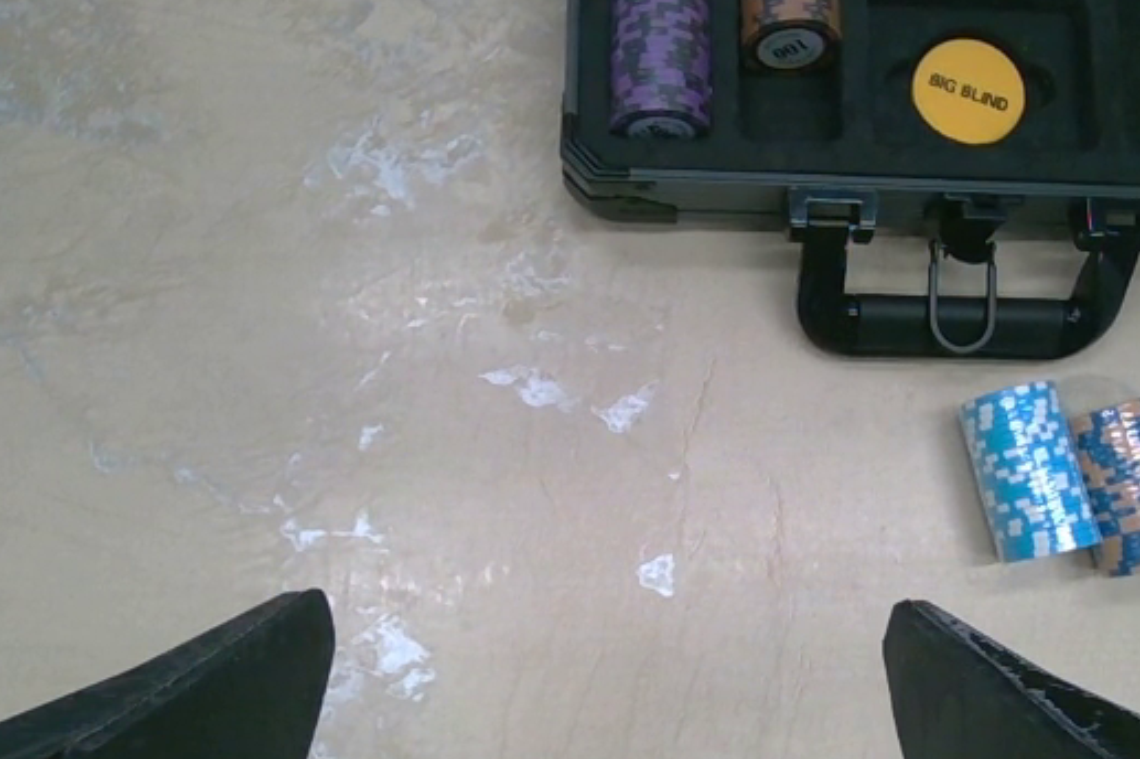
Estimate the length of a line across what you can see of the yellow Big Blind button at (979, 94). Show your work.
Physical size: about 4.7 cm
Opposite edges: (915, 73), (1022, 109)
Size in pixels = sqrt((1022 - 915)^2 + (109 - 73)^2) = 113 px
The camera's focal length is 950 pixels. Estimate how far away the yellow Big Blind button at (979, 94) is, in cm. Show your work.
Depth = focal length * physical size / size in pixels = 950 * 4.7 / 113 = 39.5 cm
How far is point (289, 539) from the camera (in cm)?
39.0
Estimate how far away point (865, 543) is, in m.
0.404
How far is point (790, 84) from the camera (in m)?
0.393
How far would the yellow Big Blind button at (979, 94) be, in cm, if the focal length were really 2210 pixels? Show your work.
Depth = focal length * physical size / size in pixels = 2210 * 4.7 / 113 = 91.9 cm
